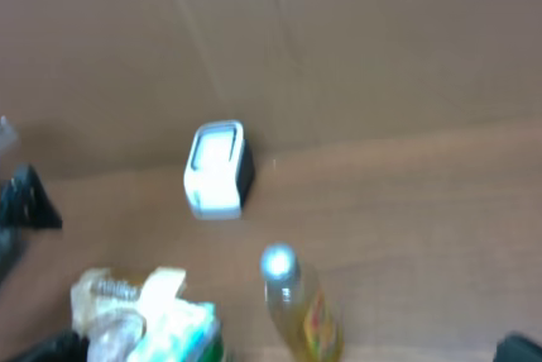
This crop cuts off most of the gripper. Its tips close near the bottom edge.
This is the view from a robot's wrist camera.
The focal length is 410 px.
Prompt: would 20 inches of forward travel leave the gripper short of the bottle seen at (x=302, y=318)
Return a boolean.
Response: False

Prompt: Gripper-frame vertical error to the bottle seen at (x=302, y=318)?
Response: Down: 6.8 inches

